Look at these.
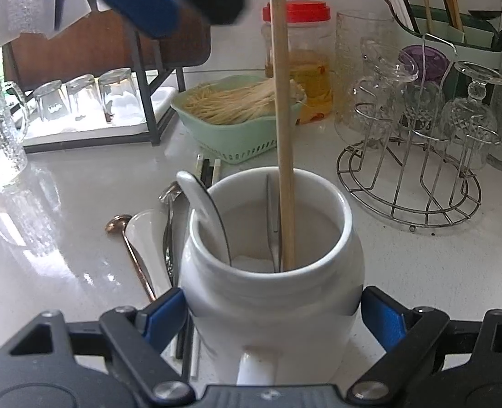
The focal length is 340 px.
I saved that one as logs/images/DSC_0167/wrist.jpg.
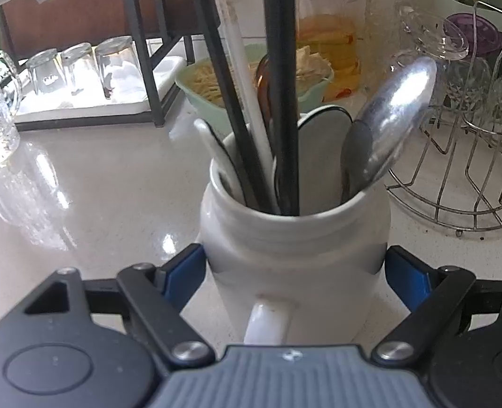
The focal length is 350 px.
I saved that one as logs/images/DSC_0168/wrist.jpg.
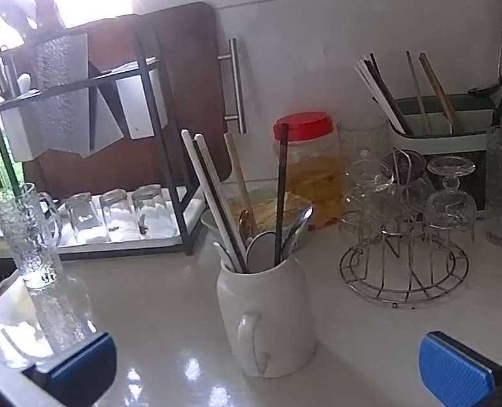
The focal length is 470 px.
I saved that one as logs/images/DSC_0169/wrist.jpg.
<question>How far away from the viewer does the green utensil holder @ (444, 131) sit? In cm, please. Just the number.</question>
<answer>66.1</answer>
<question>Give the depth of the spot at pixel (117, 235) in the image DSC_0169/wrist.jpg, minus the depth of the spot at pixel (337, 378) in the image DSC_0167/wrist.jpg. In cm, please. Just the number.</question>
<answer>61.2</answer>
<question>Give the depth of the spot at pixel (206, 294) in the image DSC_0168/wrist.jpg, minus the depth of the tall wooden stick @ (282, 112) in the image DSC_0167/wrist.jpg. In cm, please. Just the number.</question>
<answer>8.6</answer>
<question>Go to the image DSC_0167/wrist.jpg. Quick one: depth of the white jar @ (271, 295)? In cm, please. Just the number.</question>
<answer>10.5</answer>
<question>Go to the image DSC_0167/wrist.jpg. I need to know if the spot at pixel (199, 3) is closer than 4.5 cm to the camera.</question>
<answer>No.</answer>
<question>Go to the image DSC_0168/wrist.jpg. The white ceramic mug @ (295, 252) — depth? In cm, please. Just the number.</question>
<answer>10.6</answer>
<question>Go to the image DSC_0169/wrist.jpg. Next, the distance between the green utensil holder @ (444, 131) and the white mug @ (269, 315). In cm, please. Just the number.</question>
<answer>41.9</answer>
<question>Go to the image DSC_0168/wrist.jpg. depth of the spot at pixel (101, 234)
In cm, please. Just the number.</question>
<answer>28.7</answer>
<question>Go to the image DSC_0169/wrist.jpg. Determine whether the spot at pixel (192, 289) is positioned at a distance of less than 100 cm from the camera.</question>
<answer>Yes.</answer>
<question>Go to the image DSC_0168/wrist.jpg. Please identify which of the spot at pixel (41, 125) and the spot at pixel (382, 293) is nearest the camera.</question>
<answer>spot at pixel (382, 293)</answer>
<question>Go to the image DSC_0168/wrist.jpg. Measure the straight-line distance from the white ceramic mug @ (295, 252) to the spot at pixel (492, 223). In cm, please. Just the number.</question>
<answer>23.5</answer>
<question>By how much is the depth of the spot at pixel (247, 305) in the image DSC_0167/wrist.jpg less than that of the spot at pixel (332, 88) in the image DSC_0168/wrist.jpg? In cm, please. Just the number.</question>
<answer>29.0</answer>
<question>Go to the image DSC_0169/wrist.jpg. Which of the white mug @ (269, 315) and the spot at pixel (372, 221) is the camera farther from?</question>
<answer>spot at pixel (372, 221)</answer>
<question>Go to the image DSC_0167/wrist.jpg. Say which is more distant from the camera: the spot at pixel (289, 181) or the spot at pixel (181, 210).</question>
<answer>spot at pixel (181, 210)</answer>
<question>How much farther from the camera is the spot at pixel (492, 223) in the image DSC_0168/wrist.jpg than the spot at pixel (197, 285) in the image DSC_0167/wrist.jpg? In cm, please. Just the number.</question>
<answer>12.8</answer>
